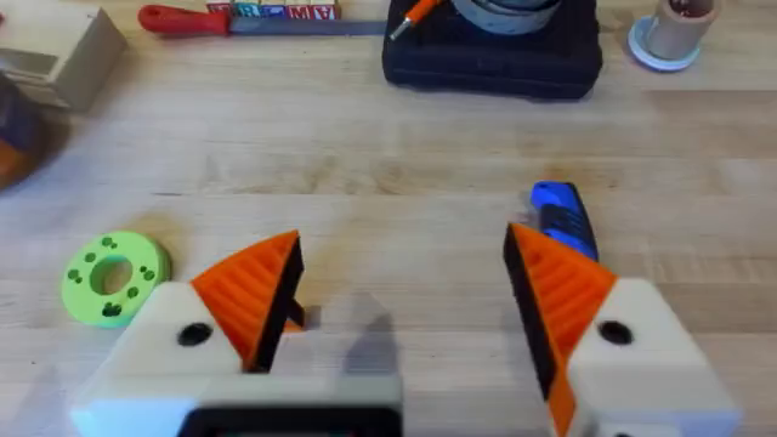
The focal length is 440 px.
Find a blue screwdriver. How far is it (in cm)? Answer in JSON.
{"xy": [559, 219], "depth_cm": 40.7}
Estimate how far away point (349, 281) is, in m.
0.418
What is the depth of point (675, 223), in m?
0.443
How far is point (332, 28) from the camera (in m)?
0.546
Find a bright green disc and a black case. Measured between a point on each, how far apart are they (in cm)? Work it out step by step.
Bright green disc: pixel (109, 278), depth ≈ 41.5 cm
Black case: pixel (493, 44), depth ≈ 46.1 cm
Gap in the image plane ≈ 43.9 cm
Depth gap = 46.1 − 41.5 = 4.6 cm
Distance = √(gap in the image plane² + depth gap²) = √(43.9² + 4.6²) = 44.1 cm
